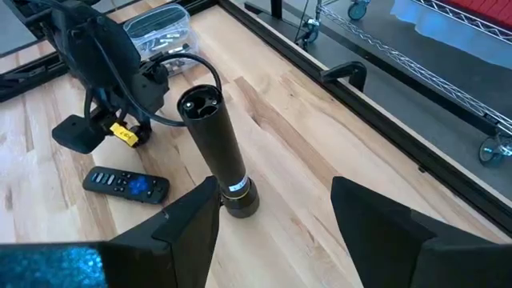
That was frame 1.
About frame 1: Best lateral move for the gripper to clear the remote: right.
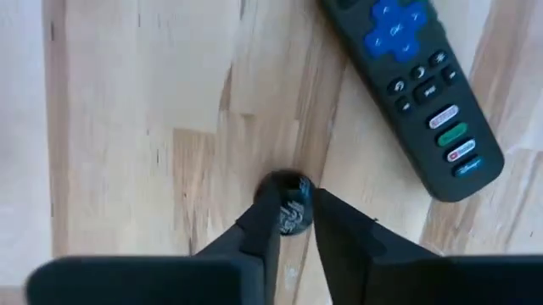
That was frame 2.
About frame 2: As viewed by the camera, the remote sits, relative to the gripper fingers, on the right.
